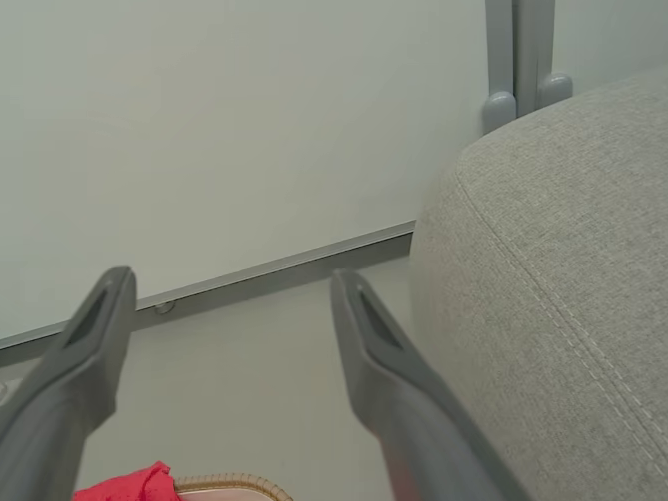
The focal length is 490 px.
How far back from the lens is the spot at pixel (657, 415)? A rough figure will do.
23 cm
The spot at pixel (309, 374) — depth? A rough figure will do.
68 cm
Camera-to-spot at pixel (9, 4) range? A rough figure will do.
47 cm
The spot at pixel (346, 171) vs the spot at pixel (519, 394), which is nearer the lens?
the spot at pixel (519, 394)
Let me know the depth of the spot at pixel (289, 470). A rough figure will do.
58 cm
